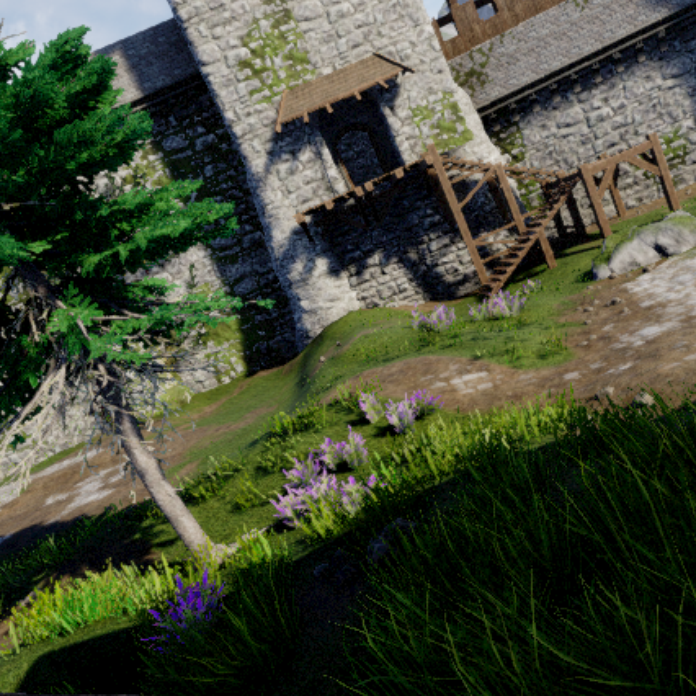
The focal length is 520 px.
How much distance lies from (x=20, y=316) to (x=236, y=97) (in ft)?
59.9

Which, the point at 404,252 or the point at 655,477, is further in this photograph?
the point at 404,252

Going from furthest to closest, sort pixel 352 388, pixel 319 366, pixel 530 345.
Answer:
pixel 319 366 → pixel 352 388 → pixel 530 345

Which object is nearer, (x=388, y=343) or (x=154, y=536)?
(x=154, y=536)

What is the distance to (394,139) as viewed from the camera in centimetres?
2262

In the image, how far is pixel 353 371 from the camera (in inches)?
595

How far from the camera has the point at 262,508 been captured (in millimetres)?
9338

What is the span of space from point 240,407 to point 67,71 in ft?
53.8

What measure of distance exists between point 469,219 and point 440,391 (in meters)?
14.2

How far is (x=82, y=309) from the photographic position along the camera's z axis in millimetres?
7098

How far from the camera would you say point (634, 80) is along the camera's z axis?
23.1m

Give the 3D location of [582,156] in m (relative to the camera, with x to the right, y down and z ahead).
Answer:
(11.51, -9.38, 24.41)

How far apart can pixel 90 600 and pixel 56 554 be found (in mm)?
4764

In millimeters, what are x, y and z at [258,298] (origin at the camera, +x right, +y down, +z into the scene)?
(-4354, -2540, 26839)

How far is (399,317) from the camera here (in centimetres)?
1969

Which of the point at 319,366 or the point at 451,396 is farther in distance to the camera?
the point at 319,366

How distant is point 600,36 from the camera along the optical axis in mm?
22530

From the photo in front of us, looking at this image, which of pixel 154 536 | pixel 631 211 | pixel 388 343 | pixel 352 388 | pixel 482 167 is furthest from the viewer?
pixel 631 211

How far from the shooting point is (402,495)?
5.27 meters

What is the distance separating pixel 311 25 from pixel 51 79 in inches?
760

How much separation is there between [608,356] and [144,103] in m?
23.8

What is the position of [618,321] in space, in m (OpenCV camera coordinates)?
(6.60, -0.66, 12.14)

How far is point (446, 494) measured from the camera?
5.35 metres
